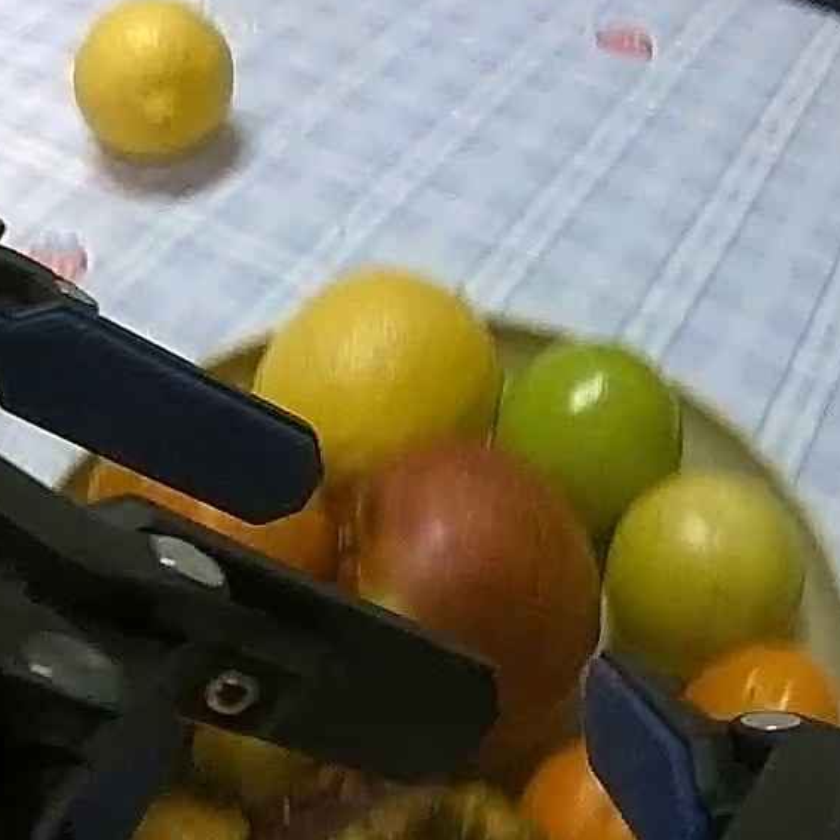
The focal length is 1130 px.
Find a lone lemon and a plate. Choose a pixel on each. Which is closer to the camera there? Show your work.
Lone lemon: pixel (152, 76), depth: about 32.4 cm
Plate: pixel (824, 592), depth: about 21.9 cm
Depths: 21.9 < 32.4
Closer: plate
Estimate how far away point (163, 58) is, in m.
0.324
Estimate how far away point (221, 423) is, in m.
0.165
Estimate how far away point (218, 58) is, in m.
0.334
